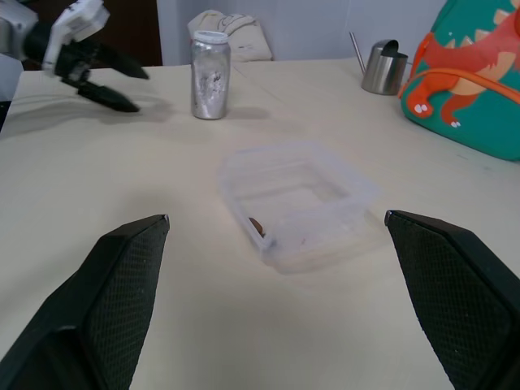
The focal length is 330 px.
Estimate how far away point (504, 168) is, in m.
0.418
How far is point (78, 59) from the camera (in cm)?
37.8
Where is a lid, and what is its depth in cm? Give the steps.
Position in the image: (206, 36)
Opposite edges: (194, 37), (227, 37)
Size in pixels = 227 - 194 = 33 px
Physical size ≈ 4.6 cm
Distance = focal length × physical size / size in pixels = 330 × 4.6 / 33 = 46.0 cm
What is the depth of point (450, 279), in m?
0.071
